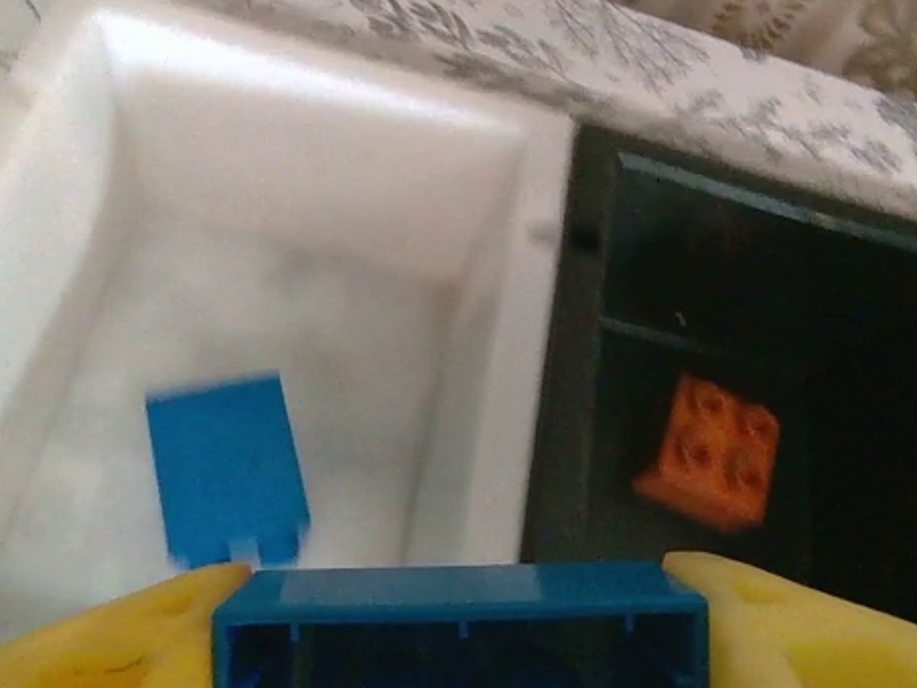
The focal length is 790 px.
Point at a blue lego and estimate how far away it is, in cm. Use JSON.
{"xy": [457, 682], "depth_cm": 7.5}
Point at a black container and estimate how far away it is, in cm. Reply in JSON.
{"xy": [873, 327], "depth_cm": 22.4}
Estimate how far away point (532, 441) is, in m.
0.152
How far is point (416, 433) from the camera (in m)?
0.228
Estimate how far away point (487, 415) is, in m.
0.153
